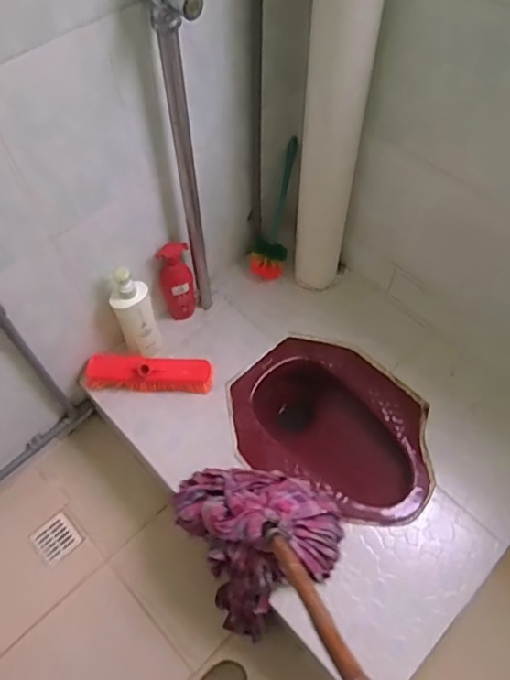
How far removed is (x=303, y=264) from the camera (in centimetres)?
131.9

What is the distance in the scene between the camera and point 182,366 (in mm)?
1172

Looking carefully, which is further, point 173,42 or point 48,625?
point 48,625

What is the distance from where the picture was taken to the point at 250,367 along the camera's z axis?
4.147ft

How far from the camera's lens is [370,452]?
120.9 cm

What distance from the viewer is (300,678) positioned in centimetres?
108.1

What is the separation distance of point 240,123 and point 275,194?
0.24m

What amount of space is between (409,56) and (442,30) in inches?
2.62

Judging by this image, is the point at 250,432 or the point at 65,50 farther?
the point at 250,432

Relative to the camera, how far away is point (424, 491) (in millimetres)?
1125

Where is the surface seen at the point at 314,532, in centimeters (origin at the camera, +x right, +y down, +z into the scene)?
(11.2, 36.0, 99.1)

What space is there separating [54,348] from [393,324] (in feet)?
2.55

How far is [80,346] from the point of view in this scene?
1.17 m

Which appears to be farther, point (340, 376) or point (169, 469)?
point (340, 376)

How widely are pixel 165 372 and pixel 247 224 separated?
43.2 cm

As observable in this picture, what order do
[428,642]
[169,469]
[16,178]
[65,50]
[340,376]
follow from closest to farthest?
[65,50] < [16,178] < [428,642] < [169,469] < [340,376]

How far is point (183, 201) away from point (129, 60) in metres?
0.29

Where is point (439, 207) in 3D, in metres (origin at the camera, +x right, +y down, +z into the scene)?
(0.371, -0.268, 1.062)

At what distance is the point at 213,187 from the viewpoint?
1.16 meters

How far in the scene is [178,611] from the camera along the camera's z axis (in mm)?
1163

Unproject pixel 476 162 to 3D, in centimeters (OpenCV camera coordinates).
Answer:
(40.8, -32.7, 97.0)

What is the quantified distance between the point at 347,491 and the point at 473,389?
1.199ft

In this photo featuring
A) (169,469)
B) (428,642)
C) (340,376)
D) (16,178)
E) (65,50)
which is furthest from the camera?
(340,376)
